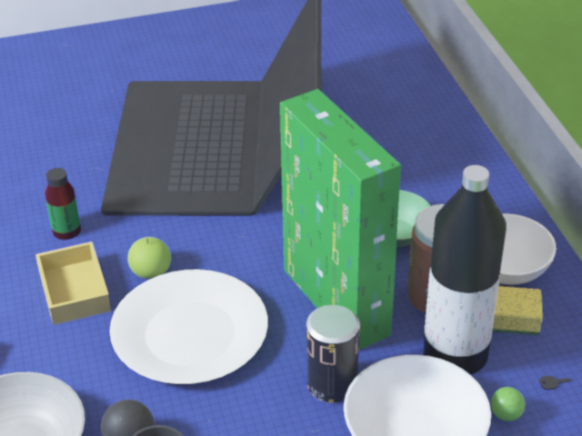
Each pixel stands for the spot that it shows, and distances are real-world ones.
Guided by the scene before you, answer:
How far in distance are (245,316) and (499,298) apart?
352 mm

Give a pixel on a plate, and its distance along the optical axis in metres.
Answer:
(188,326), 1.619 metres

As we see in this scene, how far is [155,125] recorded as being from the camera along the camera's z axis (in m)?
1.963

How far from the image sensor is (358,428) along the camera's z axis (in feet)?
4.779

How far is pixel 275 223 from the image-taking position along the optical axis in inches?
70.33

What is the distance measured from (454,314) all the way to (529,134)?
19.74 inches

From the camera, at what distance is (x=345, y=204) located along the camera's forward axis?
144.8 cm

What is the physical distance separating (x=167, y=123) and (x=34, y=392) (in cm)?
61.6

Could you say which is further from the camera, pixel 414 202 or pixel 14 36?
pixel 14 36

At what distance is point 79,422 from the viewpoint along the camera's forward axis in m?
1.450

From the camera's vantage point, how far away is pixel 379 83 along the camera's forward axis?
207.0 cm

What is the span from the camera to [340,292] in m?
1.555

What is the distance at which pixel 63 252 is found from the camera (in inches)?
66.94

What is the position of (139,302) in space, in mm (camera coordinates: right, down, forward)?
(-213, 118, 1642)

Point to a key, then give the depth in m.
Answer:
(552,381), 1.534 m

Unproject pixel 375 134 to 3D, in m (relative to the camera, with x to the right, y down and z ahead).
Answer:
(0.141, -0.139, 1.954)

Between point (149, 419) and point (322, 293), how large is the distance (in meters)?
0.314

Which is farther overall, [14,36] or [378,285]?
[14,36]
